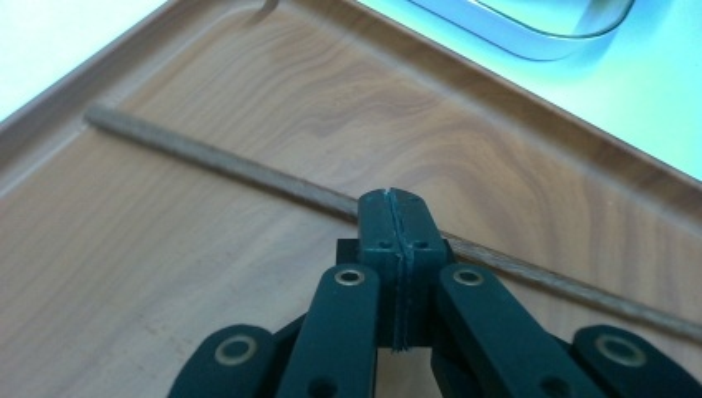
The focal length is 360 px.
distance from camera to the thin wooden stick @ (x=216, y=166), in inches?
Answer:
4.8 inches
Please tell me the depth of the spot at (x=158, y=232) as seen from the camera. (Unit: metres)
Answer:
0.111 metres
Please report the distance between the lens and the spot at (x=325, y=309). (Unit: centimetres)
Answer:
6.2 centimetres
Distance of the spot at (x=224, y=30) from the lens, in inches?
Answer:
5.7 inches
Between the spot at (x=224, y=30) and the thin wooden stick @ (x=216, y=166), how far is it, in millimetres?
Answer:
62 millimetres
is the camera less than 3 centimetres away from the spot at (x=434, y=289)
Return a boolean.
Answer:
false
